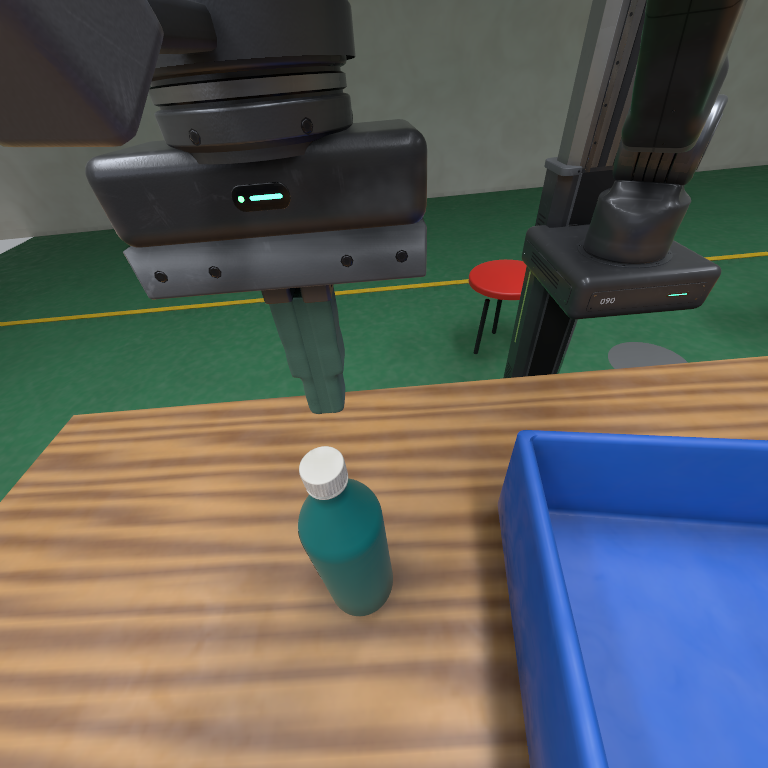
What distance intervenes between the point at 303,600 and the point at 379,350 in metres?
1.663

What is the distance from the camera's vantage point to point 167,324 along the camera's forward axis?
7.821 feet

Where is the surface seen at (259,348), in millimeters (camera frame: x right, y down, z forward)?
(-752, -214, 2082)

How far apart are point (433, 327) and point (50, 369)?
2.340 metres

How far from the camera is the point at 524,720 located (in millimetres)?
282

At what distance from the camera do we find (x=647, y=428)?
49.2cm

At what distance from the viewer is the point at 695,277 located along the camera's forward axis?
2.035ft

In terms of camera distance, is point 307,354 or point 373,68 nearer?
point 307,354

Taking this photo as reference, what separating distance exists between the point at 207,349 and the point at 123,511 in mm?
1855

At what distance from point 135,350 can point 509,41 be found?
4204mm

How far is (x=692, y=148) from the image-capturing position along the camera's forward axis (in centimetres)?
51.7

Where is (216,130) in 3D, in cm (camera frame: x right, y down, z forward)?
(-4.7, -7.1, 9.6)

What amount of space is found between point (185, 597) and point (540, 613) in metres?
0.360

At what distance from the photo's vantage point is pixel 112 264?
10.886 feet

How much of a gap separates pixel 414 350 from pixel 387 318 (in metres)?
0.386

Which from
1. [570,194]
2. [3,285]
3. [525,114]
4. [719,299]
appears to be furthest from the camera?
[525,114]

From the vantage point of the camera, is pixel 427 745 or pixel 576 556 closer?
pixel 427 745

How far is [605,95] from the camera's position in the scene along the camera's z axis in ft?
2.144

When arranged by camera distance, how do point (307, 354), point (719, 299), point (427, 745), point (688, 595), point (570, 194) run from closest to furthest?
point (307, 354) < point (427, 745) < point (688, 595) < point (570, 194) < point (719, 299)

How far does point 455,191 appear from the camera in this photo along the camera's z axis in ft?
13.368

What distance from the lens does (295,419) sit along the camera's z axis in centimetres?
55.9

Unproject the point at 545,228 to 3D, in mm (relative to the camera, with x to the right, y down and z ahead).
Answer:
(378, -364, 808)

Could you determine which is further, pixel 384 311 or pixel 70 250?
pixel 70 250
